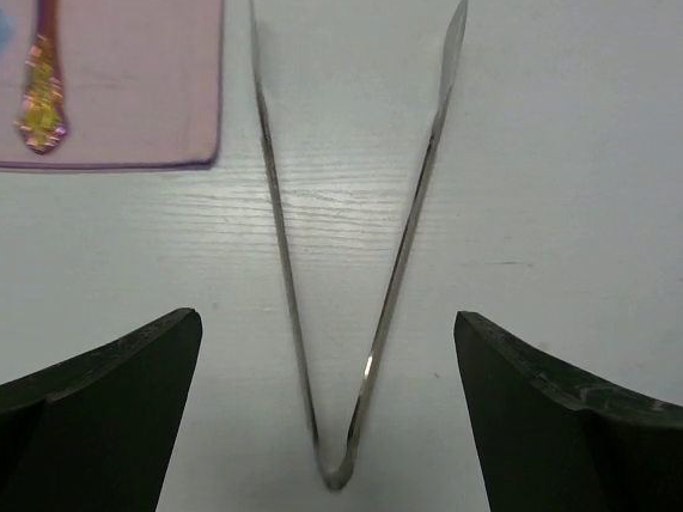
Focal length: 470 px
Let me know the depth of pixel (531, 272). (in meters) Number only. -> 0.279
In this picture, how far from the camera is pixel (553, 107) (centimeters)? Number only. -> 29.2
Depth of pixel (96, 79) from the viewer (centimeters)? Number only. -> 27.4
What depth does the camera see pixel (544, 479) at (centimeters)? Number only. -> 8.2
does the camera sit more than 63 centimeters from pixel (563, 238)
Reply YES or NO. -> NO
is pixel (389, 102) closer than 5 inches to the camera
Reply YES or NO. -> NO
